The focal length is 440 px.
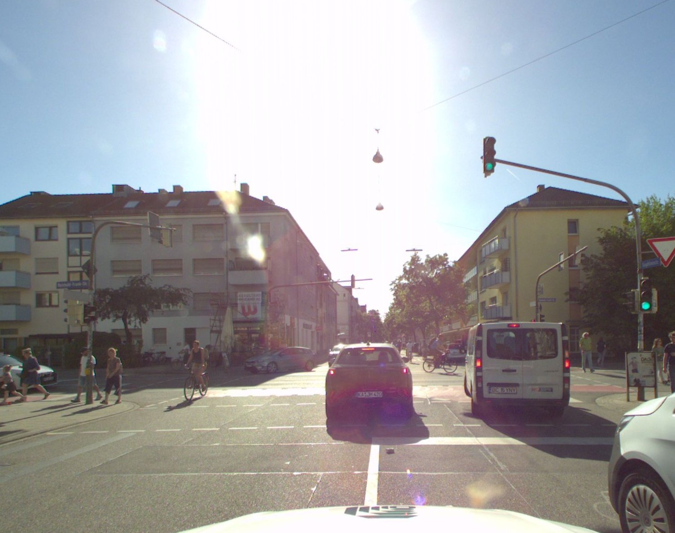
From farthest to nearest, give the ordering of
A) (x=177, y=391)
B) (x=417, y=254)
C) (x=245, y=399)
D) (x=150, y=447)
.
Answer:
(x=417, y=254) > (x=177, y=391) > (x=245, y=399) > (x=150, y=447)

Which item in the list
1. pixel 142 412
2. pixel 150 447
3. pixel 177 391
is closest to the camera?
pixel 150 447

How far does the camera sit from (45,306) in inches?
1509

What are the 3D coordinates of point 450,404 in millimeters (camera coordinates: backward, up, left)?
(-9967, -3274, -2759)

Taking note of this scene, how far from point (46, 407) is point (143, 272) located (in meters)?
27.0

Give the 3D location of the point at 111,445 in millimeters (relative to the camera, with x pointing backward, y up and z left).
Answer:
(-6910, -2825, 3585)

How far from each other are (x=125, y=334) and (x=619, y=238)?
37.8m

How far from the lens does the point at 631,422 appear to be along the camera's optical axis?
9.28 ft

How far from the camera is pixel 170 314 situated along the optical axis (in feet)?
121

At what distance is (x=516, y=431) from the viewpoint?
6933 millimetres

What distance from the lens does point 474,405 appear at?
856 cm

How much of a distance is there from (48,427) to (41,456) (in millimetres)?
2894

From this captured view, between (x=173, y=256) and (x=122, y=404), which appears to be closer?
(x=122, y=404)

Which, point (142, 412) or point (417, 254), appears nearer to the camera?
point (142, 412)

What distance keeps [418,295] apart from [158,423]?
35999 millimetres

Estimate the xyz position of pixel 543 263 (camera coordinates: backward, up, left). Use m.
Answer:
(-34.43, 0.31, -16.76)

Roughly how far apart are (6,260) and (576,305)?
47059mm

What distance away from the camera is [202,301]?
37.0 meters

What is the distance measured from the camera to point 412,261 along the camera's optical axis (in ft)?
147

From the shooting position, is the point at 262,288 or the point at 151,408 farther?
the point at 262,288

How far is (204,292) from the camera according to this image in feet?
121

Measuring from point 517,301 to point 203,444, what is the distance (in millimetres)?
32082

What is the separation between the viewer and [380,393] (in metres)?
8.00
